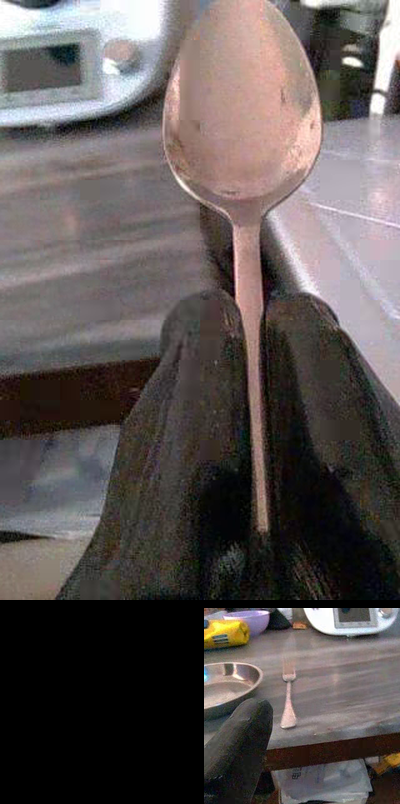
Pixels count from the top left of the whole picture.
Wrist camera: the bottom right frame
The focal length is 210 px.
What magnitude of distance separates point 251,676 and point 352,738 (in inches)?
7.94

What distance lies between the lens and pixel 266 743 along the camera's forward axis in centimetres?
9.9

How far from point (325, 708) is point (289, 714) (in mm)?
50

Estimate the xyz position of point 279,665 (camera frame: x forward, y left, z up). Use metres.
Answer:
(0.450, 0.047, 0.087)

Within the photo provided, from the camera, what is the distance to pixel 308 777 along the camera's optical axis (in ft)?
2.52

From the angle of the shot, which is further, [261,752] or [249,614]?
[249,614]

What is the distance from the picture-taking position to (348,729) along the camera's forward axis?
25.8cm

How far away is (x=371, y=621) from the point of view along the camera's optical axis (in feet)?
1.87

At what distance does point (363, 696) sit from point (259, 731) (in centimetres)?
25.2

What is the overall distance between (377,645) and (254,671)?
0.34 metres

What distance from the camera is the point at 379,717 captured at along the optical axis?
26.6 centimetres

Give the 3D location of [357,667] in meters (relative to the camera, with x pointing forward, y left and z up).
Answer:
(0.411, -0.111, 0.079)

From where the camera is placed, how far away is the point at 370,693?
0.32 metres

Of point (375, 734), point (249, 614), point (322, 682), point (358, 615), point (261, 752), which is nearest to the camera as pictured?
point (261, 752)

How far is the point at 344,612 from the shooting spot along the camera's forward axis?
0.58 meters

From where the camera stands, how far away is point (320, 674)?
1.285 feet

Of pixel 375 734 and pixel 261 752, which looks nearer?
pixel 261 752
